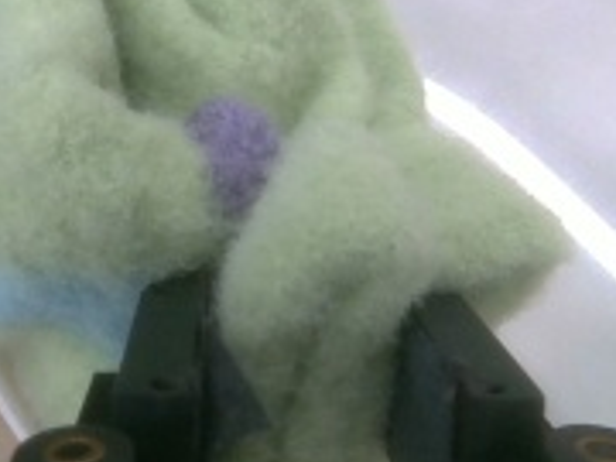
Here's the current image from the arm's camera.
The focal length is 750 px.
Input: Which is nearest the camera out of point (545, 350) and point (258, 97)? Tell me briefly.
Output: Point (258, 97) is closer to the camera.
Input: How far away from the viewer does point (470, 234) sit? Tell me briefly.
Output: About 9.7 centimetres from the camera.
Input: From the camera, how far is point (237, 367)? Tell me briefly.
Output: 8.3 centimetres.
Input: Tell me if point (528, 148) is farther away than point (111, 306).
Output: Yes
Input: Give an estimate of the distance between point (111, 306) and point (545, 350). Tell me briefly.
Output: Best guess: 10.0 centimetres.
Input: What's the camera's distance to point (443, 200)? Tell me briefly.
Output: It's roughly 9.8 centimetres from the lens.
